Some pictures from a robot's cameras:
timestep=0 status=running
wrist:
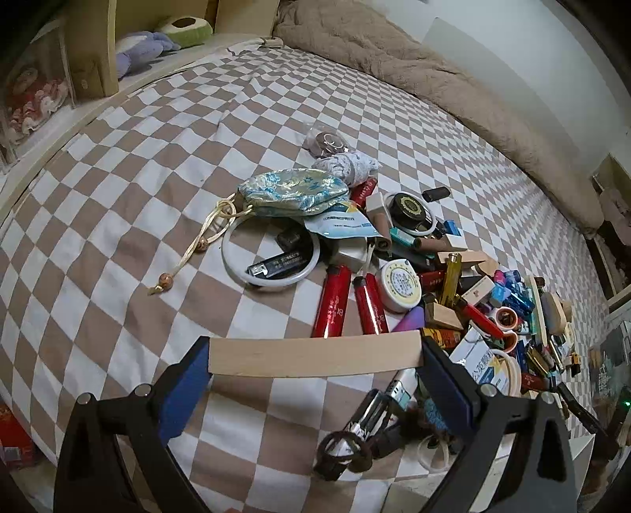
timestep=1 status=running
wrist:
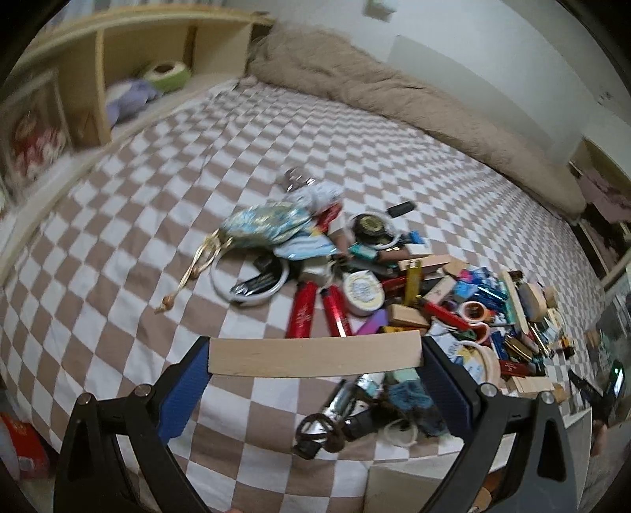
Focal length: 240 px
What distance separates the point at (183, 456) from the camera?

Close to 12.7 cm.

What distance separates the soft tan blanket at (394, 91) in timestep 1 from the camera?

Close to 74.0 cm.

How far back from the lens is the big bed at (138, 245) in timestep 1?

Roughly 22.5 cm.

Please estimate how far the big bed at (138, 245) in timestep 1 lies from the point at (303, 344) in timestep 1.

Just about 23.9 cm.

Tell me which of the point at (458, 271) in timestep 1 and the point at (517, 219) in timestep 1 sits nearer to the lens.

The point at (458, 271) in timestep 1 is nearer.

